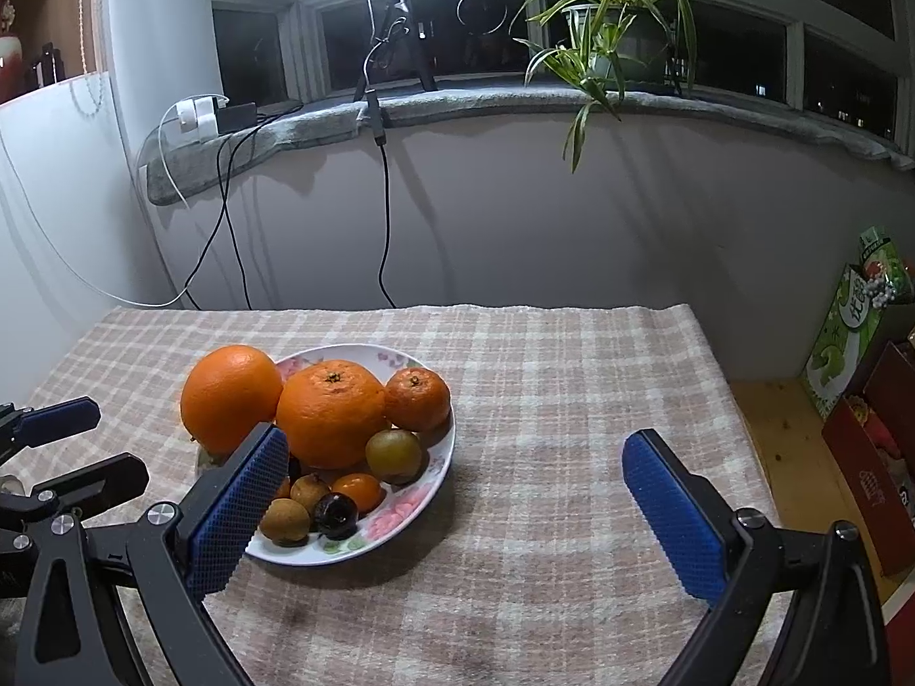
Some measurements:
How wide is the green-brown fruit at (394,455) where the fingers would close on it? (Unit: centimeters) 3.4 centimetres
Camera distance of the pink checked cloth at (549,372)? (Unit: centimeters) 30.7 centimetres
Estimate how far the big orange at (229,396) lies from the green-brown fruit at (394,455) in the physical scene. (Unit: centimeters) 10.3 centimetres
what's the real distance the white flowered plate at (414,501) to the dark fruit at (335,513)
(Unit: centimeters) 4.2 centimetres
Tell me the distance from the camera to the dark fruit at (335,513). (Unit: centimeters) 18.2 centimetres
